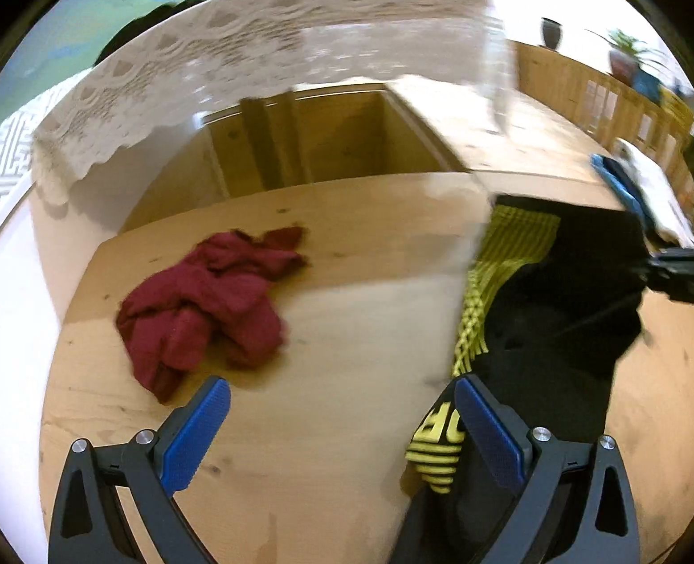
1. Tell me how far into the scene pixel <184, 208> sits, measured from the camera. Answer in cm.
69.7cm
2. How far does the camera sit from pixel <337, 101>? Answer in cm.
77.9cm
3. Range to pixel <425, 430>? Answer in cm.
14.3cm
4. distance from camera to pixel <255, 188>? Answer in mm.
991mm
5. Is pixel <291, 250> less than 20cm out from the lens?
no
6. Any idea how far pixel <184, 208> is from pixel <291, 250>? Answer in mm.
636mm
